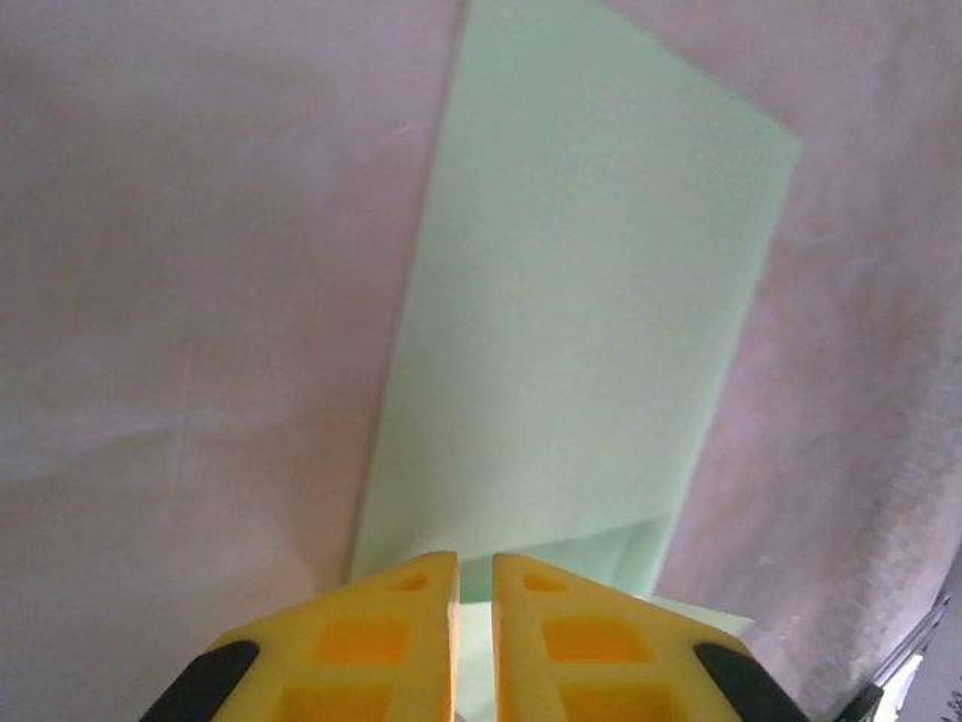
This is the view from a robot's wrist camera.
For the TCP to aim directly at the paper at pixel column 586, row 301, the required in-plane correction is 2 cm right and 3 cm up.
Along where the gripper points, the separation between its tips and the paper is 3 cm.
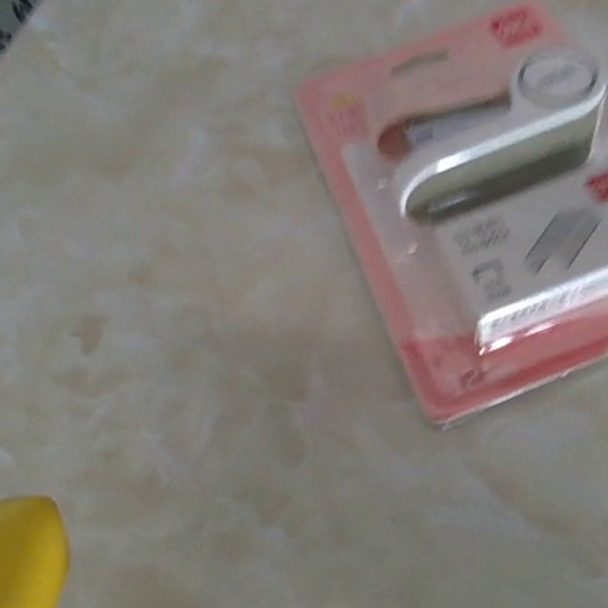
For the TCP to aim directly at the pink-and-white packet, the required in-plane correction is 4 cm right and 2 cm up.
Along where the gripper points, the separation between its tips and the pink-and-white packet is 10 cm.
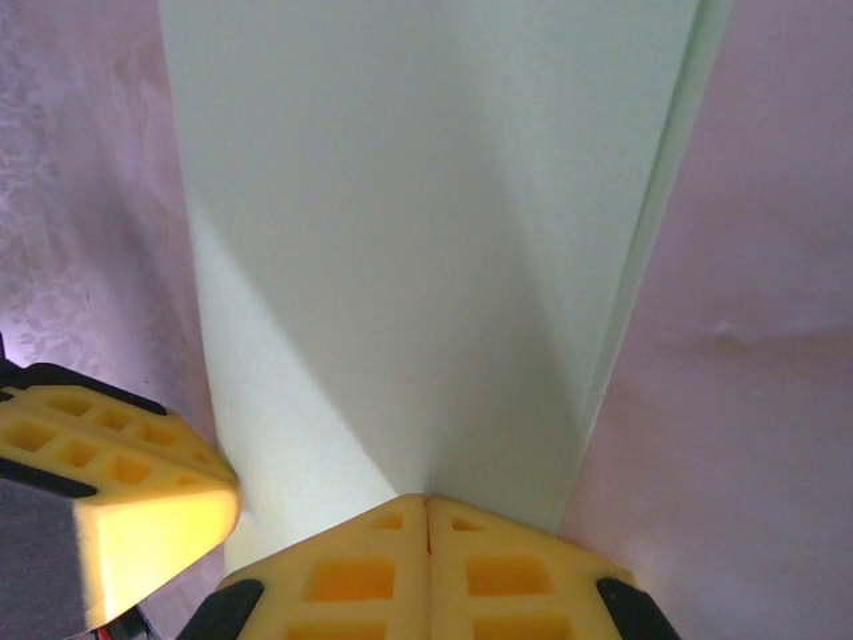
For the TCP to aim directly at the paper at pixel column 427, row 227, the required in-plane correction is 0 cm left and 5 cm up.
